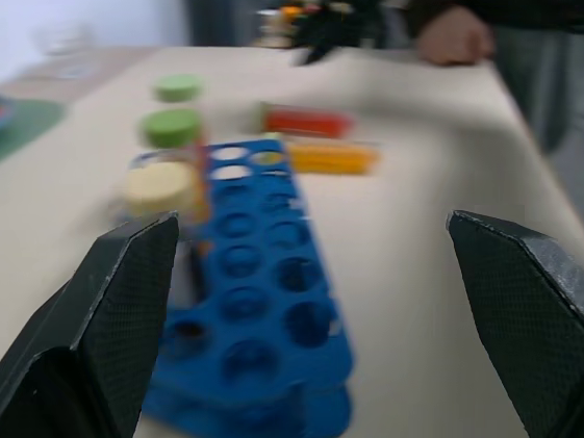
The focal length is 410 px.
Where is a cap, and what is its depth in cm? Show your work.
Position in the image: (174, 88)
Edge pixels: (155, 88), (201, 88)
Size in the image = 201 - 155 = 46 px
True size ~ 3.3 cm
Distance = focal length * true size / size in the image = 410 * 3.3 / 46 = 29.4 cm
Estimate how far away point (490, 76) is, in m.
0.666
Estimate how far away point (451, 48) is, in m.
0.692
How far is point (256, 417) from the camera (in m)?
0.203
